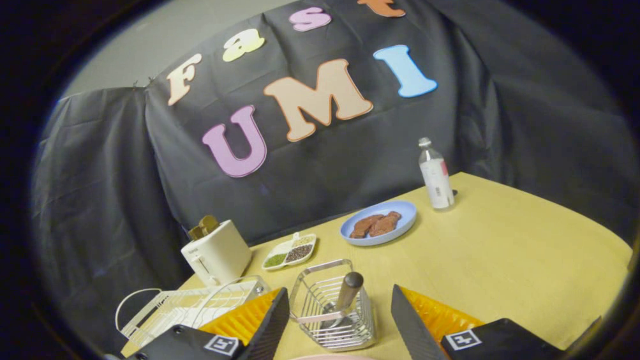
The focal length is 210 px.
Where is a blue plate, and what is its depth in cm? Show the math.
Location: (403, 207)
Edge pixels: (342, 236), (416, 211)
Size in the image = sqrt((416 - 342)^2 + (236 - 211)^2) = 78 px
True size: about 19.9 cm
Distance from the camera = focal length * true size / size in the image = 210 * 19.9 / 78 = 53.6 cm
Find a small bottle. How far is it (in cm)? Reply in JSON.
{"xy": [431, 162], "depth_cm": 43.3}
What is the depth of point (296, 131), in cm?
75.9
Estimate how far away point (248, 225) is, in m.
0.90
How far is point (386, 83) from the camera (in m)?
0.66
